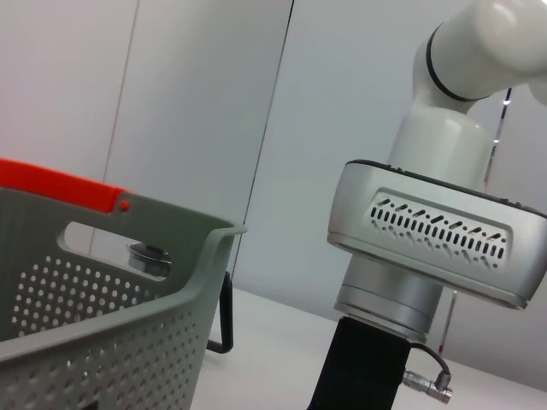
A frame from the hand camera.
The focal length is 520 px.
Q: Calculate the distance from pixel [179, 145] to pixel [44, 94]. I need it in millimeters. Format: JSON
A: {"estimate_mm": 245}
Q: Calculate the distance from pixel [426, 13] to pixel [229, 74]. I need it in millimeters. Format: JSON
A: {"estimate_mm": 348}
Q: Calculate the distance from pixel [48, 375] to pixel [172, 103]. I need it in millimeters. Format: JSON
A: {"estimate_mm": 535}
